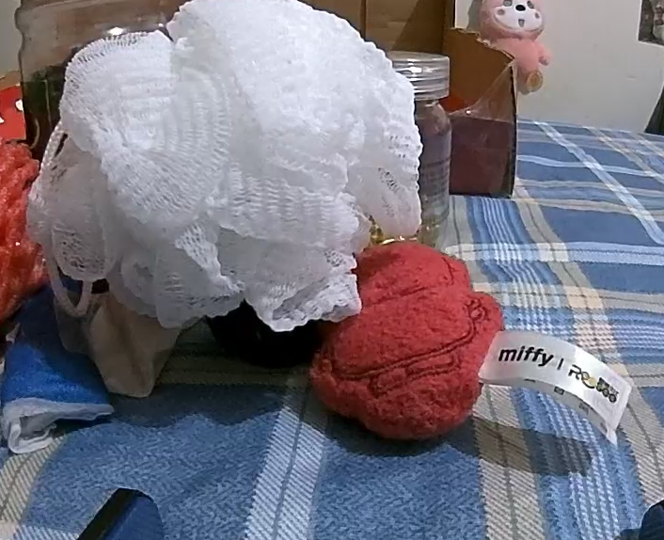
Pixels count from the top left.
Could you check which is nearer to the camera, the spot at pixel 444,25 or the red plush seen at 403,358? the red plush seen at 403,358
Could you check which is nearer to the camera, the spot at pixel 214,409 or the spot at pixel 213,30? the spot at pixel 213,30
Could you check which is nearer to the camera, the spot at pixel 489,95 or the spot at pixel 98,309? the spot at pixel 98,309
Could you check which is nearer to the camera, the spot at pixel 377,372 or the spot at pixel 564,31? the spot at pixel 377,372
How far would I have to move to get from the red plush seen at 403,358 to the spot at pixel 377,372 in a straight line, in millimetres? 6 millimeters
